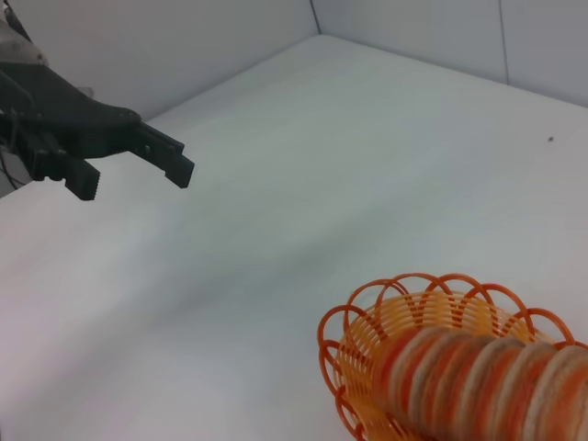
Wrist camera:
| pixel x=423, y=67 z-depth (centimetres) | 75.8 |
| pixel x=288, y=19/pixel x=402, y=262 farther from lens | pixel x=288, y=19 |
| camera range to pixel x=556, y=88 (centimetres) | 58.1 |
